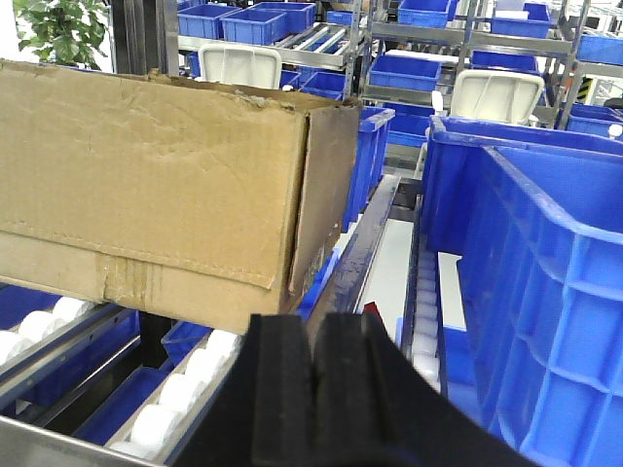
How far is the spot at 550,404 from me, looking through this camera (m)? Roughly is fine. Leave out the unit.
0.26
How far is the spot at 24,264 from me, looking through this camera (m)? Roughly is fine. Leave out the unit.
0.44
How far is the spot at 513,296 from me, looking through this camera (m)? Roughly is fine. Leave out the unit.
0.33
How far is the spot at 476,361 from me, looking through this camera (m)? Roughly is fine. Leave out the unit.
0.42
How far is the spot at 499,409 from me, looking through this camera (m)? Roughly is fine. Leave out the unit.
0.31
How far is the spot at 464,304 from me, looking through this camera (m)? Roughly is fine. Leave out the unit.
0.55
